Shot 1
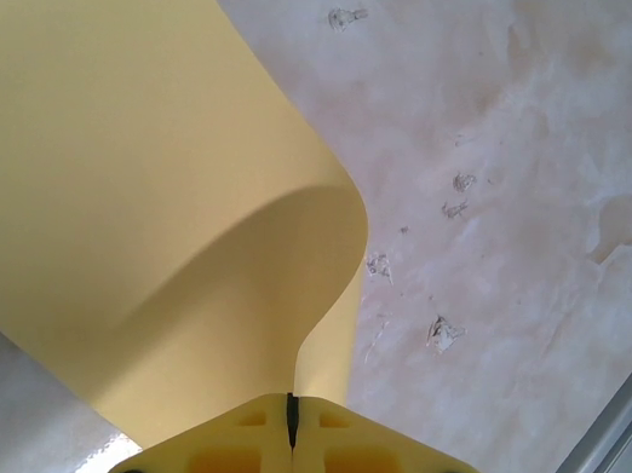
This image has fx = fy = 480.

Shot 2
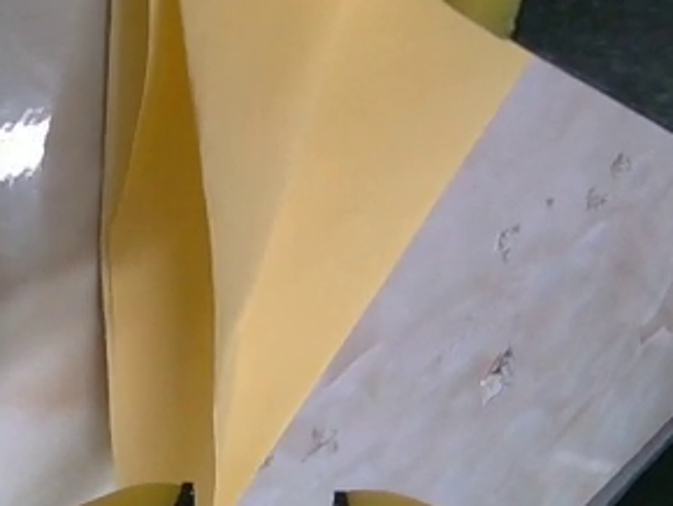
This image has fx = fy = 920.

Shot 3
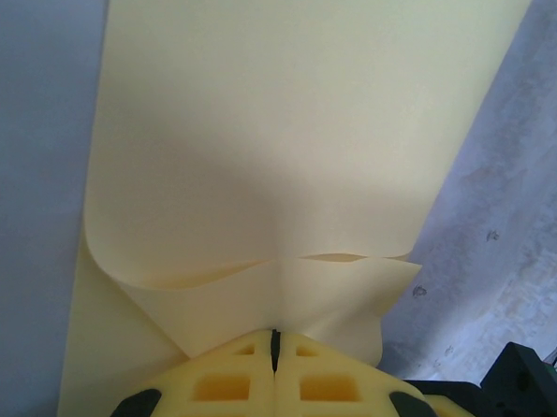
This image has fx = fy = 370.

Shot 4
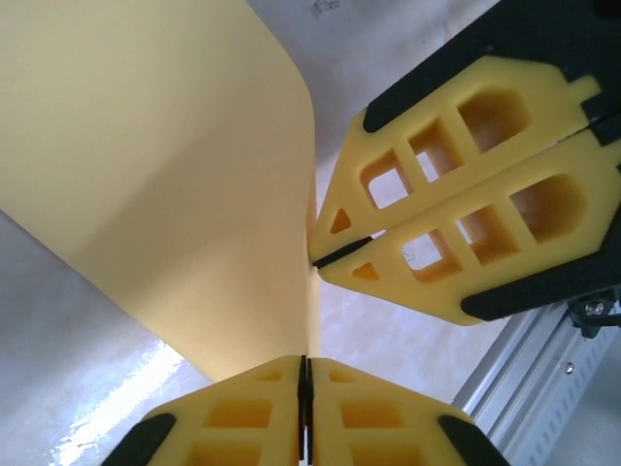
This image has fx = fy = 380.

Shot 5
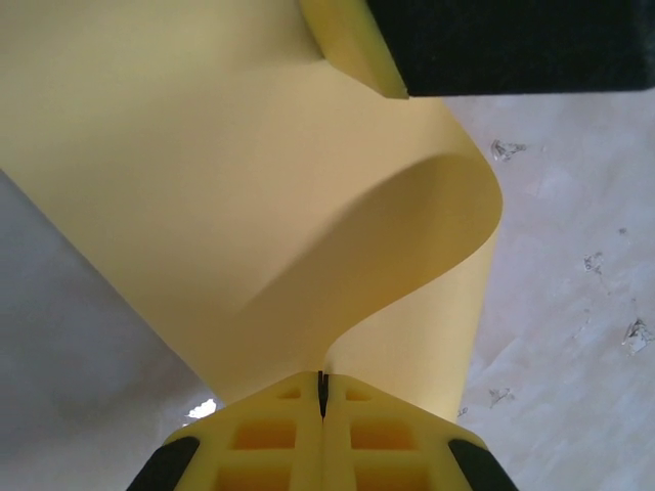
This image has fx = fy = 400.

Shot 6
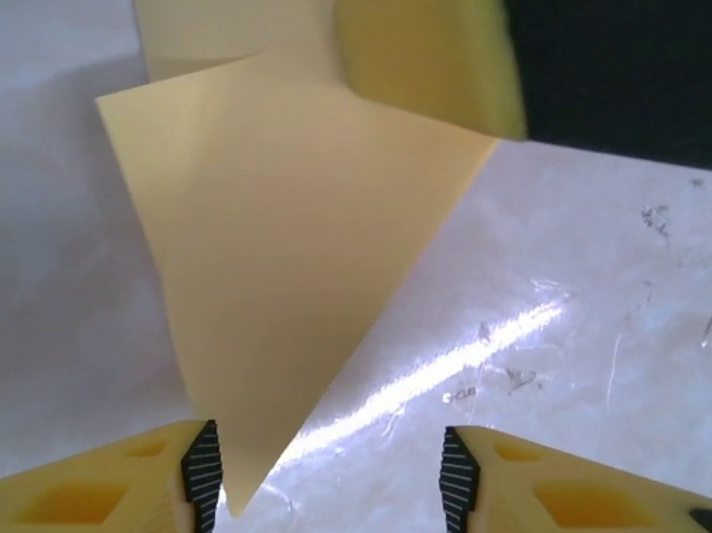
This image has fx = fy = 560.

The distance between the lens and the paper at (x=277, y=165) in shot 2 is 12 centimetres.
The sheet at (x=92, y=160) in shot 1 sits 12 centimetres from the camera.
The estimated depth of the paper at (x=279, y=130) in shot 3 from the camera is 7 centimetres.
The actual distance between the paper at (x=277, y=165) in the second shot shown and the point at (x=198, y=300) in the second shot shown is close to 2 centimetres.
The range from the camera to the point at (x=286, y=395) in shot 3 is 6 centimetres.
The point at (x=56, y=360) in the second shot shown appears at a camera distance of 11 centimetres.
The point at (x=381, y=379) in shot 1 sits 17 centimetres from the camera.
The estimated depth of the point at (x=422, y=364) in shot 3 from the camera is 18 centimetres.
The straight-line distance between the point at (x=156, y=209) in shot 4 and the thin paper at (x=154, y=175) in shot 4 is 1 centimetre.
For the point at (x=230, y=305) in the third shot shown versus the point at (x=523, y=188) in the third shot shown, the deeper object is the point at (x=523, y=188) in the third shot shown.
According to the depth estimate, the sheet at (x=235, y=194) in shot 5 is 10 centimetres from the camera.
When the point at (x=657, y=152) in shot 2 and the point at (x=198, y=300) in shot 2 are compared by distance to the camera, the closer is the point at (x=198, y=300) in shot 2.
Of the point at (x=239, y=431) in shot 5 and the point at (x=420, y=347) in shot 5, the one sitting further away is the point at (x=420, y=347) in shot 5.
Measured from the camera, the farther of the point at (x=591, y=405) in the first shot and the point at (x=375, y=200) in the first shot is the point at (x=591, y=405) in the first shot.
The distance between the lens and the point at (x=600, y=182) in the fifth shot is 13 centimetres.
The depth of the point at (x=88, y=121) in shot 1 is 11 centimetres.
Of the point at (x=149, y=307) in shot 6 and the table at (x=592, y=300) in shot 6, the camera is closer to the point at (x=149, y=307) in shot 6.
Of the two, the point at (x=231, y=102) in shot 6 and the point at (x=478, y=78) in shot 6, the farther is the point at (x=231, y=102) in shot 6.
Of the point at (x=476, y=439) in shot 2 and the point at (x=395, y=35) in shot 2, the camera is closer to the point at (x=395, y=35) in shot 2.
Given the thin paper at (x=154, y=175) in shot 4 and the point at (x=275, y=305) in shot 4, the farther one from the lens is the point at (x=275, y=305) in shot 4.
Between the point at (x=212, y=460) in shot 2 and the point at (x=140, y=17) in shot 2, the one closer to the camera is the point at (x=140, y=17) in shot 2.
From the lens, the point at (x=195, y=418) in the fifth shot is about 11 centimetres away.
